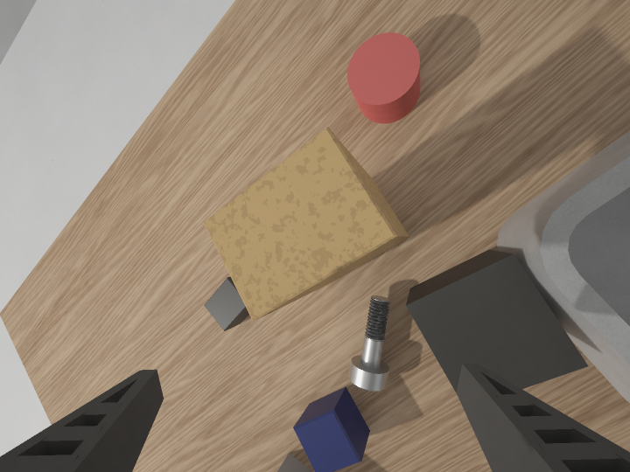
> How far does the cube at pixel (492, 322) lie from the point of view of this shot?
0.125 m
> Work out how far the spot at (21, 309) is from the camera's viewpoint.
0.315 m
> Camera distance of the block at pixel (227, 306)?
0.203 m
